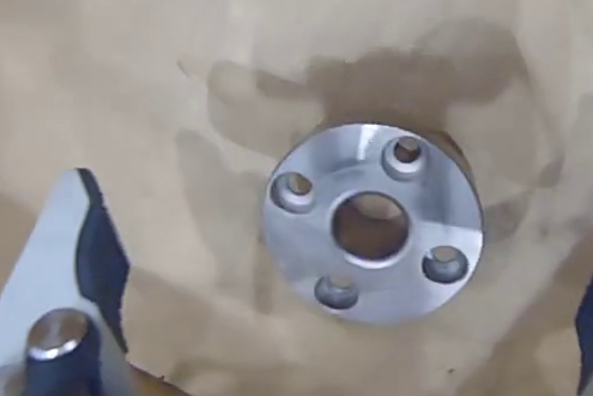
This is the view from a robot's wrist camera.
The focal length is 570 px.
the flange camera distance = 15 cm.
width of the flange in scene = 5 cm.
